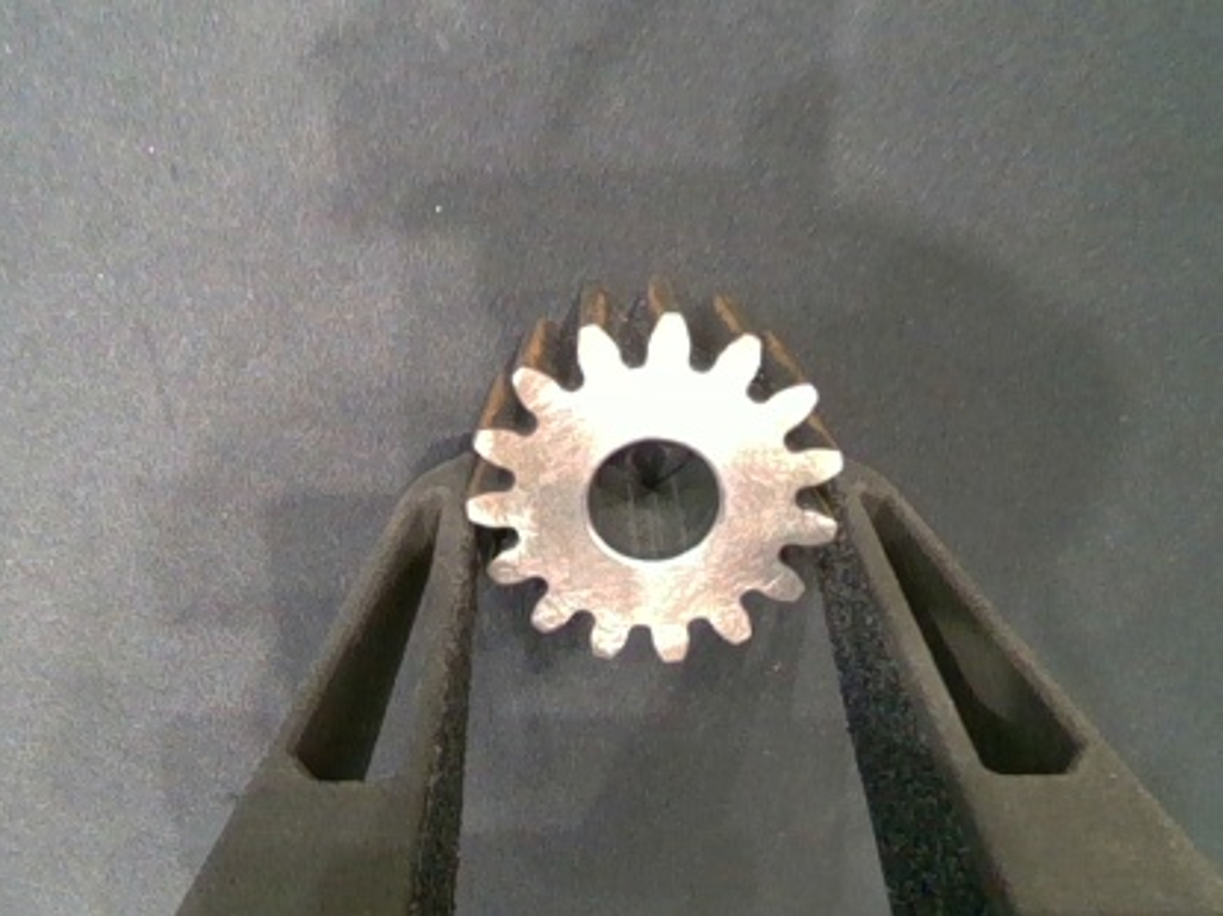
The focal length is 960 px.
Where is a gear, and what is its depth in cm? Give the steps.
Pixel: (652, 402)
Edge pixels: (643, 626), (670, 312)
Span in the image = √((670 − 643)² + (626 − 312)²) = 315 px
Actual span ≈ 3.7 cm
Distance = focal length × actual span ÷ span in the image = 960 × 3.7 ÷ 315 = 11.3 cm
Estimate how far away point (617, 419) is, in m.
0.10
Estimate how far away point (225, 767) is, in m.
0.16
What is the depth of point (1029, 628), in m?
0.14
